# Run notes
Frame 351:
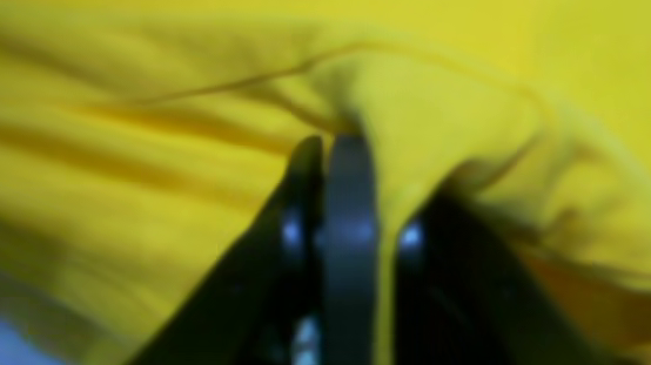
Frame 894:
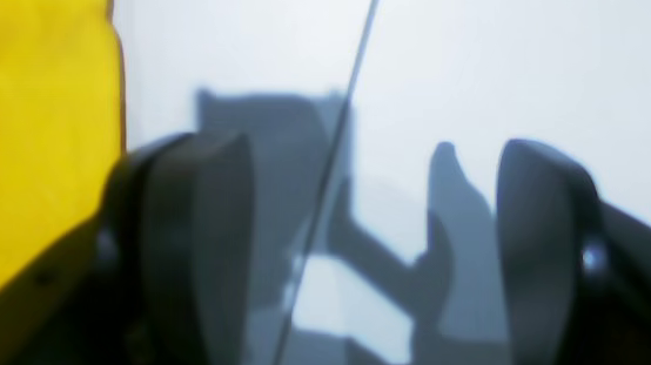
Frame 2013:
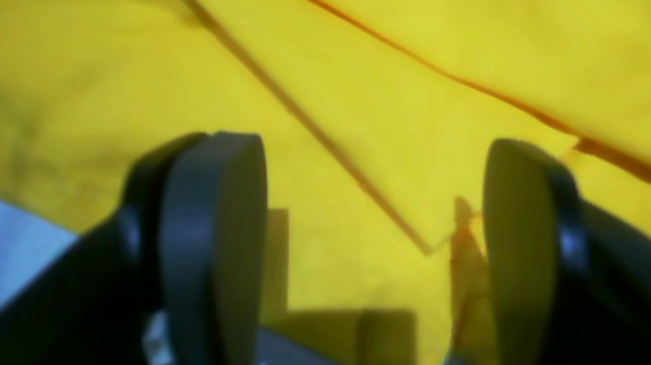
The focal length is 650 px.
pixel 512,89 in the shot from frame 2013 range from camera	16cm
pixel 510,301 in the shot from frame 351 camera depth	8cm
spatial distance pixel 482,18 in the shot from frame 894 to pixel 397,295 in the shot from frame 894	7cm
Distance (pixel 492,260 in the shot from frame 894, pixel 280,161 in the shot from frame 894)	6cm
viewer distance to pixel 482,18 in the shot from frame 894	15cm
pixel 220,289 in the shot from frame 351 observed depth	8cm
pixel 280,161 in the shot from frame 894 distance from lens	16cm
